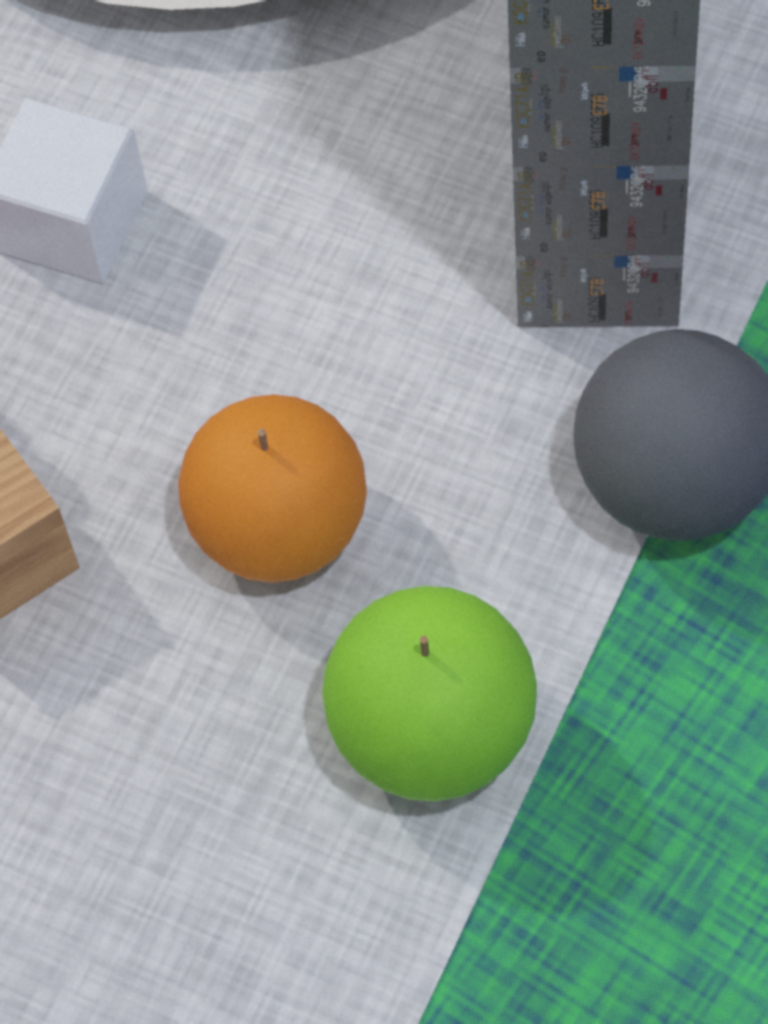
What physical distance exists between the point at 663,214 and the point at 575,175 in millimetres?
36

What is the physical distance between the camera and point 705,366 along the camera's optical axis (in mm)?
903

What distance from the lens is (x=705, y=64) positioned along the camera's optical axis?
1.031 meters

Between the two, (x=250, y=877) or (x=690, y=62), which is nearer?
(x=690, y=62)

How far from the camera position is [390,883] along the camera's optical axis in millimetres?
904

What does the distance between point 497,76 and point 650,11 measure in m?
0.210

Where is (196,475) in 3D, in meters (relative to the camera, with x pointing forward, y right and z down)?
(0.918, -0.058, -0.011)

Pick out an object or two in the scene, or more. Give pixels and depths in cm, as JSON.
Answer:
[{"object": "ball", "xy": [675, 434], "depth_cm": 89.6}]

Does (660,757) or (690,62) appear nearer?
(690,62)

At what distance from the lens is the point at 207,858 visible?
0.911 m

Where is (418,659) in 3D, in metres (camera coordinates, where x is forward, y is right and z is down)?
(0.871, 0.010, 0.044)

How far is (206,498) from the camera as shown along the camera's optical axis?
91.4 centimetres

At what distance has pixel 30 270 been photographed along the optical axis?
1.009 meters

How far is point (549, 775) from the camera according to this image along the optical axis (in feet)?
3.012

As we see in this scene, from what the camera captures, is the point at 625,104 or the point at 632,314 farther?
the point at 632,314

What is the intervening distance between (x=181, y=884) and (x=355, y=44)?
31.6 cm

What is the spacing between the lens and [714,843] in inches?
35.63

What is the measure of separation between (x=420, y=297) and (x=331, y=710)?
0.572 feet
